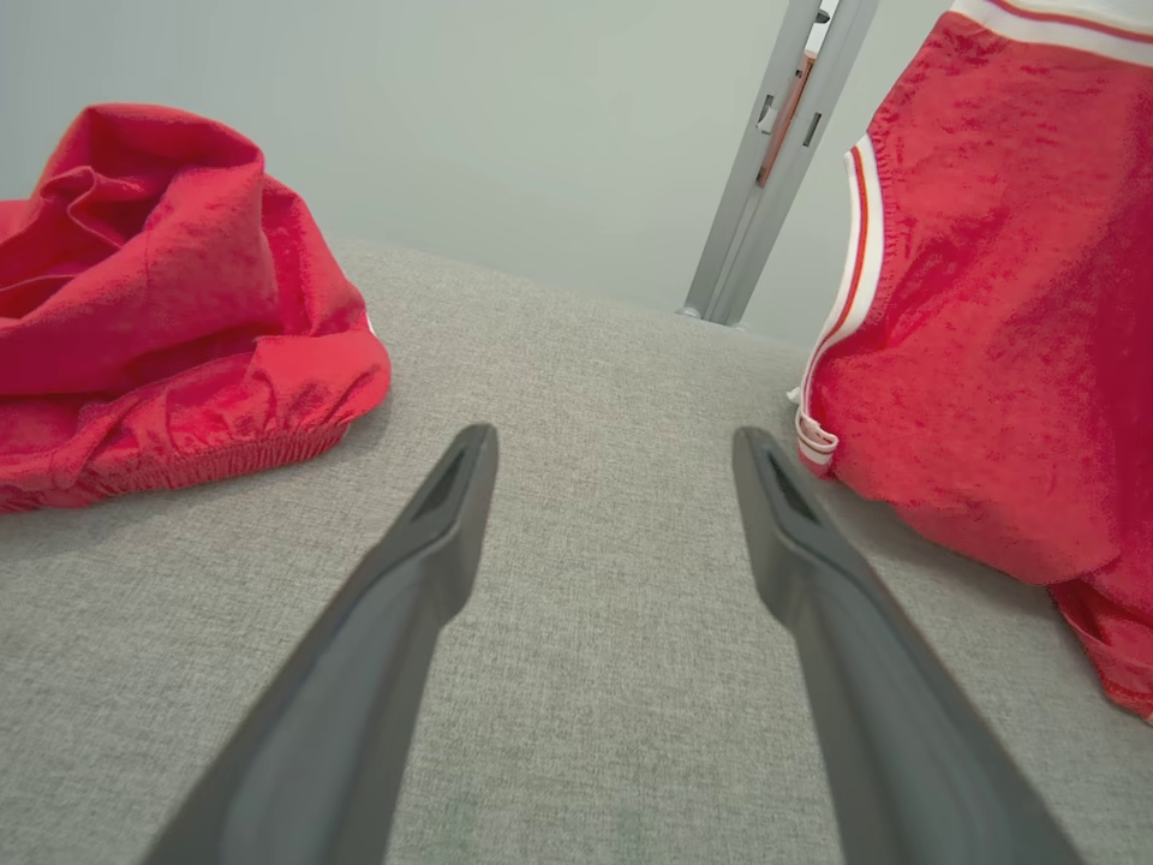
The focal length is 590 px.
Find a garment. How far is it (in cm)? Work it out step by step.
Pixel: (119, 346)
Edge pixels: (55, 153), (120, 493)
Apparent size = √((120 - 55)² + (493 - 153)²) = 346 px
Actual size ≈ 11.3 cm
Depth = focal length · actual size / apparent size = 590 · 11.3 / 346 = 19.3 cm
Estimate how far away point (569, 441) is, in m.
0.28
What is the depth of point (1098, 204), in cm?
23.9
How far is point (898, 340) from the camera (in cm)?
26.6
